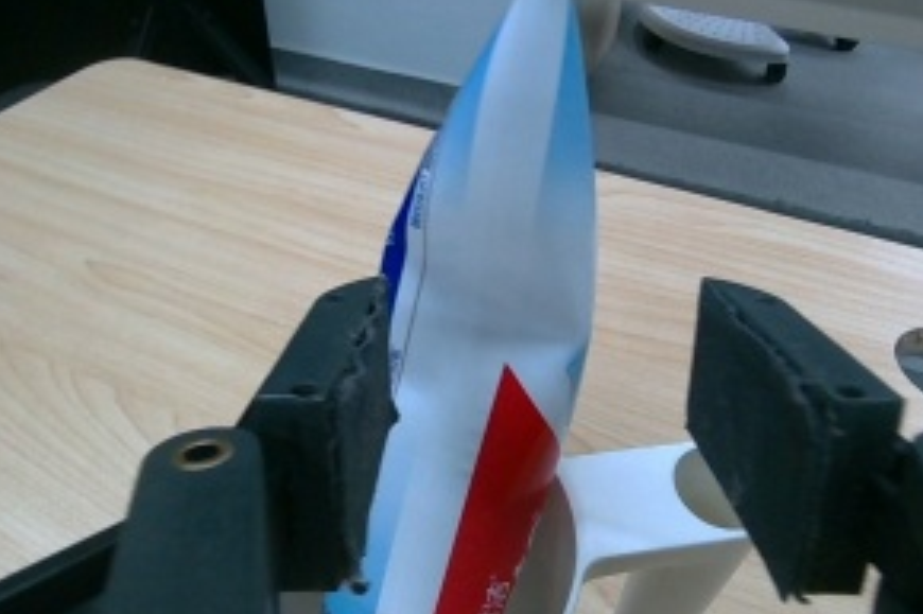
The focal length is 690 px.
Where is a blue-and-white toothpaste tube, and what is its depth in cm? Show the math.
Location: (491, 249)
Edge pixels: (392, 285), (590, 318)
Size in pixels = √((590 − 392)² + (318 − 285)²) = 201 px
Physical size ≈ 2.9 cm
Distance = focal length × physical size ÷ size in pixels = 690 × 2.9 ÷ 201 = 10.0 cm
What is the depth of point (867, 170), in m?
1.559
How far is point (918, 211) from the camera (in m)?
1.442
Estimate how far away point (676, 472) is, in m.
0.143
